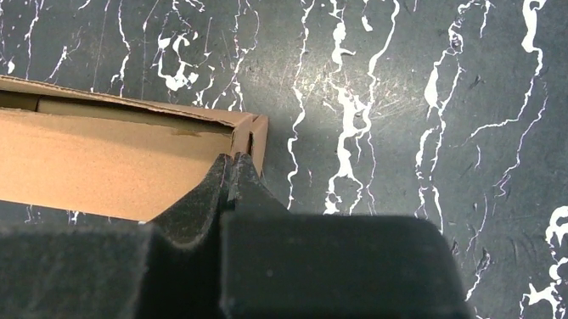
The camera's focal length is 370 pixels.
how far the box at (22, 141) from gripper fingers Estimated at 11.5 centimeters.
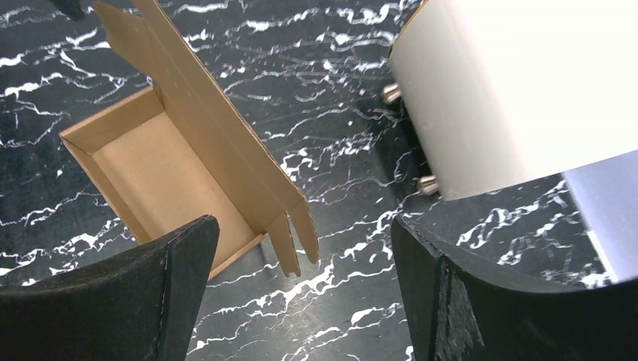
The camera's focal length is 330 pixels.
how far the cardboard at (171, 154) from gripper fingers Estimated at 25.5 centimeters.
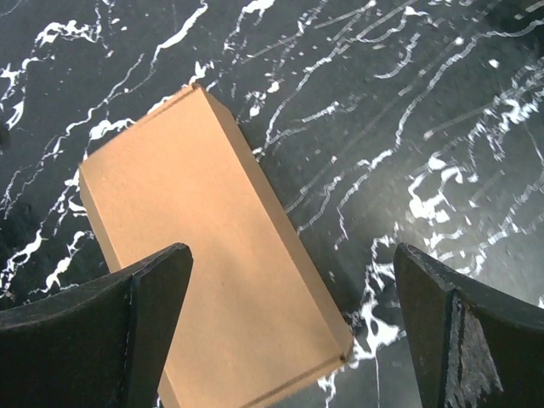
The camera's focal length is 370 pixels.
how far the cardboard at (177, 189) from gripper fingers Estimated at 9.8 centimeters.
